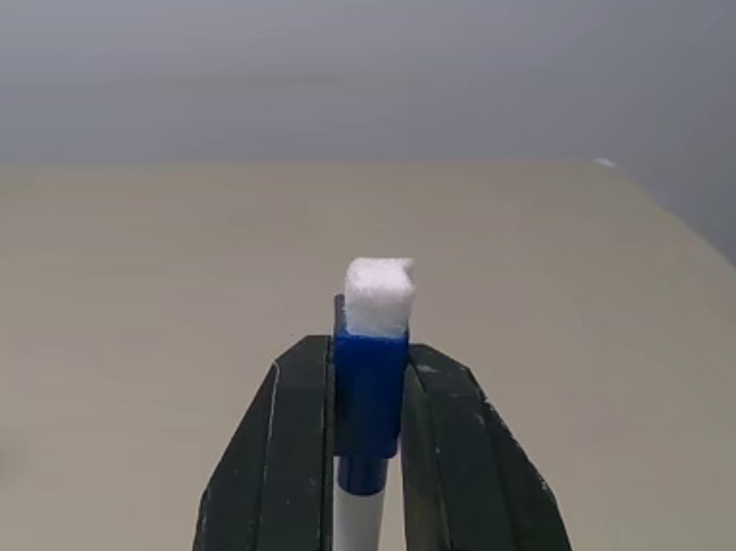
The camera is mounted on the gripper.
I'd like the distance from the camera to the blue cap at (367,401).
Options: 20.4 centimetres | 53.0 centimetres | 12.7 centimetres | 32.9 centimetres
12.7 centimetres
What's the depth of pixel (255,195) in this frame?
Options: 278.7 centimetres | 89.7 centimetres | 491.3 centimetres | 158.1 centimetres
89.7 centimetres
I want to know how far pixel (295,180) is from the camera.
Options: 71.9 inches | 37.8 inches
37.8 inches
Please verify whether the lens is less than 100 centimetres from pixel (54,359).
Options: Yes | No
Yes
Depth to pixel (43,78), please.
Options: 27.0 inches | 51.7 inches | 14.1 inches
51.7 inches
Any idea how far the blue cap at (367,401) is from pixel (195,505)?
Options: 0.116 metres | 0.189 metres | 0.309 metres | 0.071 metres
0.309 metres
